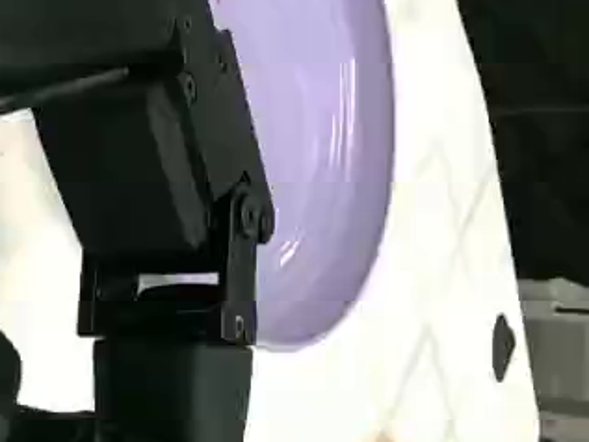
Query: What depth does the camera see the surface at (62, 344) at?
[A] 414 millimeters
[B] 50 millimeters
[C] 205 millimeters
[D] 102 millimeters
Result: C
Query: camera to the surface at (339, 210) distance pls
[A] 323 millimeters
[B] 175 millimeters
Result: A
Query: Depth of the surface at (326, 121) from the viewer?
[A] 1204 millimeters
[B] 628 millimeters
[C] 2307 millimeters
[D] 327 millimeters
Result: D
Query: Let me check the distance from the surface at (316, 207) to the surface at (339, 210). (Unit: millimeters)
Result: 11 millimeters
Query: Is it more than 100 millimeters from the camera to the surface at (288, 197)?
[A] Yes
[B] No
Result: A
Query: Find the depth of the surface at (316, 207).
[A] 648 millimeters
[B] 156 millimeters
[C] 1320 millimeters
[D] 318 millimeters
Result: D
